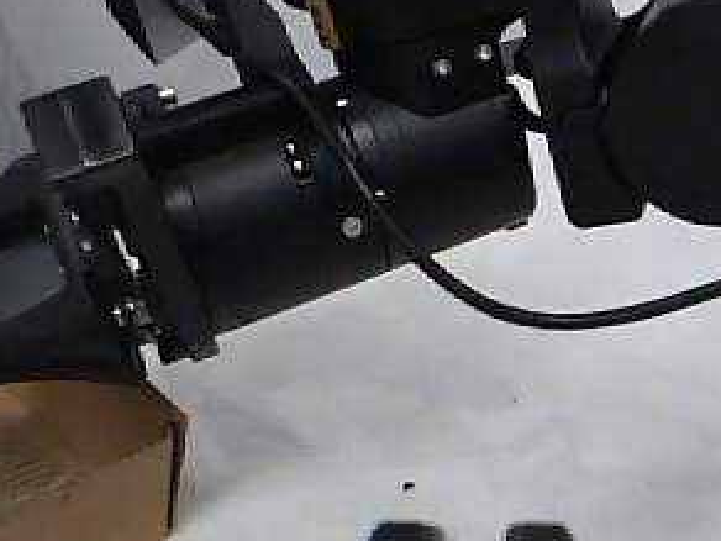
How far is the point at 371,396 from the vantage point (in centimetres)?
43.8

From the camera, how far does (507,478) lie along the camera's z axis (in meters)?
0.399

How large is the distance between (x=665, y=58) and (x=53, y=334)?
0.161 metres

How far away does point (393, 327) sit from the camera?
481 mm

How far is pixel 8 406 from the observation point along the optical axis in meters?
0.412

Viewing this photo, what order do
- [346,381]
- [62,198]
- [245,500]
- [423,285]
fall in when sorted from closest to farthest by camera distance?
1. [62,198]
2. [245,500]
3. [346,381]
4. [423,285]

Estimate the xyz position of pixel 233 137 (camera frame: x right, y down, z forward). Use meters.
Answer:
(-0.031, -0.033, 0.302)

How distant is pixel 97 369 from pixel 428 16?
0.407ft

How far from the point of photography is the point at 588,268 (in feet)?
1.780

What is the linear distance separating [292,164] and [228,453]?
0.443 ft

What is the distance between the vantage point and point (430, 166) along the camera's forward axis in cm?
30.2

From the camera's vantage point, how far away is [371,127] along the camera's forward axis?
0.985 feet

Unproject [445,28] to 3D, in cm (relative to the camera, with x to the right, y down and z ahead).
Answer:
(2.0, -5.7, 28.7)

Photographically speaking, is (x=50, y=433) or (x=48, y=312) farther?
(x=50, y=433)

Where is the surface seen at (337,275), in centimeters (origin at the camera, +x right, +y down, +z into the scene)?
(-0.6, 0.1, 31.4)

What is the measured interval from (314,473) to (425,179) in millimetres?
131

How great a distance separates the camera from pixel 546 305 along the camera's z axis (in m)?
0.507

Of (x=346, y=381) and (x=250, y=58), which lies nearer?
(x=250, y=58)

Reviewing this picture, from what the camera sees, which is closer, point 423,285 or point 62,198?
point 62,198

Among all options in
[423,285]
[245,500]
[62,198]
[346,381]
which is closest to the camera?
[62,198]

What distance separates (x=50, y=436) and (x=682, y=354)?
9.54 inches

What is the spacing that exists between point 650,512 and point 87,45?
98.3 cm

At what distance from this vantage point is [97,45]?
123.6 centimetres
